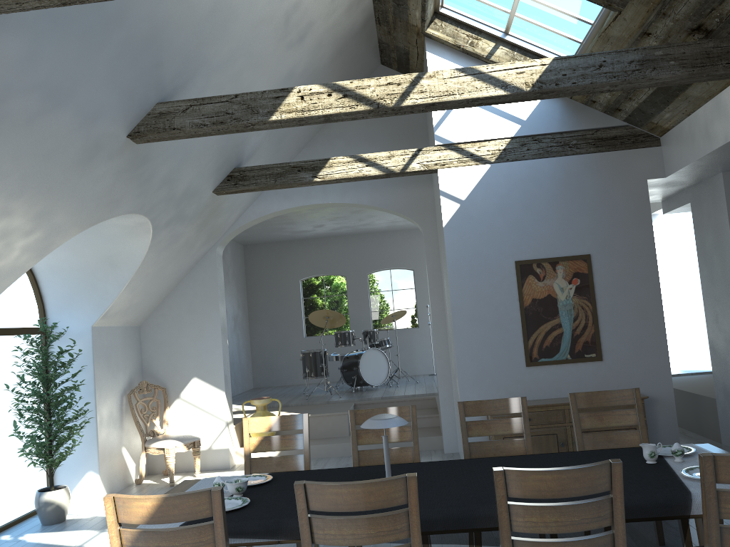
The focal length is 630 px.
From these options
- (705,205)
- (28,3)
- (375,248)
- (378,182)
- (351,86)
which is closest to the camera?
(28,3)

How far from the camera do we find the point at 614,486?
2.30m

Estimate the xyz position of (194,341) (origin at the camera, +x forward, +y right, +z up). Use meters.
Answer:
(7.77, -2.09, -0.84)

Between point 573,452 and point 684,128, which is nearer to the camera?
point 573,452

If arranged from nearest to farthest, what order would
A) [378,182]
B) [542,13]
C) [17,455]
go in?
[542,13] → [17,455] → [378,182]

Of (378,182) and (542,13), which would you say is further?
(378,182)

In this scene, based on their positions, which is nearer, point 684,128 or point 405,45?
point 684,128

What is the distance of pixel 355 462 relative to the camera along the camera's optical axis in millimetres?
4258

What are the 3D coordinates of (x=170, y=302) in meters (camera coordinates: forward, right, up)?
(7.83, -2.41, -0.36)

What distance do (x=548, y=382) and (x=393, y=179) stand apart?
121 inches

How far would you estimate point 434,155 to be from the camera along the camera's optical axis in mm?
6441

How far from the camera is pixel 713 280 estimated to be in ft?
21.6

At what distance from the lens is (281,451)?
785 cm

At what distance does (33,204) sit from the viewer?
14.2 feet

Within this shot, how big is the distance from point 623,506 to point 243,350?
34.9 ft

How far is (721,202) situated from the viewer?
6.27m

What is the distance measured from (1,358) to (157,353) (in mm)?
2020

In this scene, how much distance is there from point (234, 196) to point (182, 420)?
2.83 m

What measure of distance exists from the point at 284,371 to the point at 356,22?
804 cm

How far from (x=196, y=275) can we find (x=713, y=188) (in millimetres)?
5864

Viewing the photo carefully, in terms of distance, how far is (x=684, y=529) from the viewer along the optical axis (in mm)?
2651

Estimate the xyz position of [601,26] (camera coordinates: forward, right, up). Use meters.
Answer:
(5.30, 1.98, 2.07)

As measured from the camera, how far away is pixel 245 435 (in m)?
4.37
